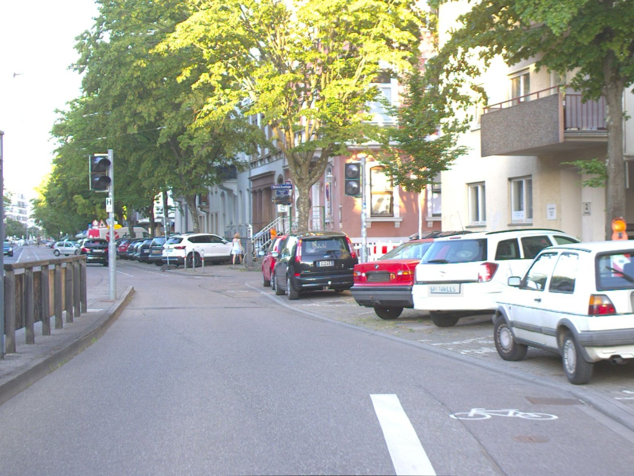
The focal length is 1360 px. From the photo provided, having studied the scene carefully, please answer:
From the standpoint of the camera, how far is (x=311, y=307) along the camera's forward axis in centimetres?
2903

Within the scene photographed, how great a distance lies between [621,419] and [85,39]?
5878 cm

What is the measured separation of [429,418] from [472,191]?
2934cm

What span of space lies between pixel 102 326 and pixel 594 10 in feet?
29.5

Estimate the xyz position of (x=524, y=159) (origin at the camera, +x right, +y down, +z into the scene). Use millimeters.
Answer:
(5551, -2077, 36194)

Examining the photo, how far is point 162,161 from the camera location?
219 ft

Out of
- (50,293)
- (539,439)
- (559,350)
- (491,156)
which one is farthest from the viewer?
(491,156)

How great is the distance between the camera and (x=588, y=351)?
13.5 meters

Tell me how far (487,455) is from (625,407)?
2.96 meters

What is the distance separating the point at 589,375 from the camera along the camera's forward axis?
1364 cm

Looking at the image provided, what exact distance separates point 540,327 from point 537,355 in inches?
53.9

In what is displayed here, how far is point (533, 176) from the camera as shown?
35649 millimetres

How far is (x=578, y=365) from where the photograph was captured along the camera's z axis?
553 inches

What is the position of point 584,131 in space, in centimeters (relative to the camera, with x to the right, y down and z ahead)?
(635, -250, 3212)

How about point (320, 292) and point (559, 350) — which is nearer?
point (559, 350)

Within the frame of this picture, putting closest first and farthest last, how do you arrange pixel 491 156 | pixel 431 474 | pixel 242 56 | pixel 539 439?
pixel 431 474
pixel 539 439
pixel 491 156
pixel 242 56

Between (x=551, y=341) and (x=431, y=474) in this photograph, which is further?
(x=551, y=341)

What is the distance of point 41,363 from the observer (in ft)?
49.9

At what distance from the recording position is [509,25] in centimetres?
2357

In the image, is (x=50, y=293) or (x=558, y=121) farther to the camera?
(x=558, y=121)

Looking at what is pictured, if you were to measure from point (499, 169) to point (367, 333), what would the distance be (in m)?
17.4

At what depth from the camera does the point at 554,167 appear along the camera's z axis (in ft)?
112

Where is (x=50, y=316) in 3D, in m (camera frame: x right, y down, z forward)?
(-3.67, 1.07, 18.79)
